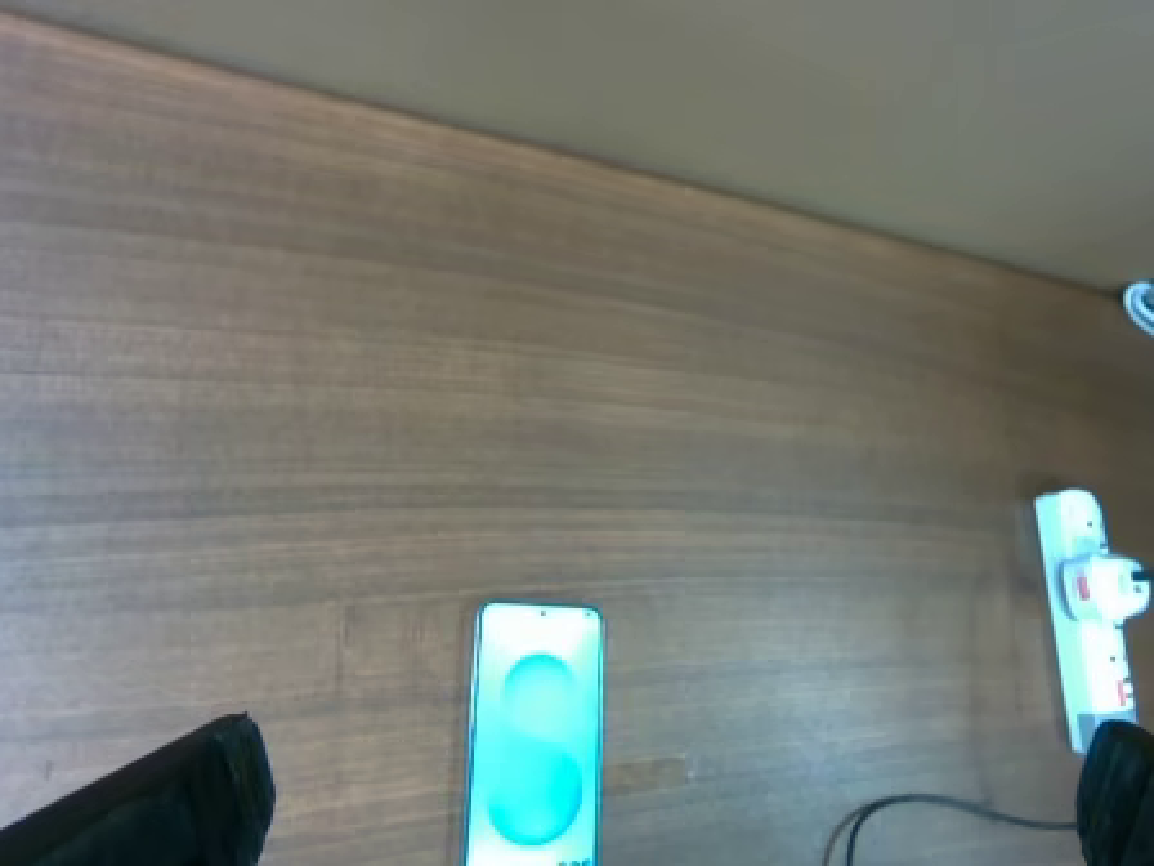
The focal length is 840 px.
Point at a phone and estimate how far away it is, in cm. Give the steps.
Pixel: (539, 643)
Edges: (469, 753), (598, 758)
Size in the image = √((598 − 469)² + (758 − 753)²) = 129 px
Real size ≈ 6.7 cm
Depth = focal length × real size ÷ size in the image = 840 × 6.7 ÷ 129 = 43.6 cm
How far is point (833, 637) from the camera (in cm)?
55.1
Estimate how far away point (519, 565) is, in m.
0.456
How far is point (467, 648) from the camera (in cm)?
43.1
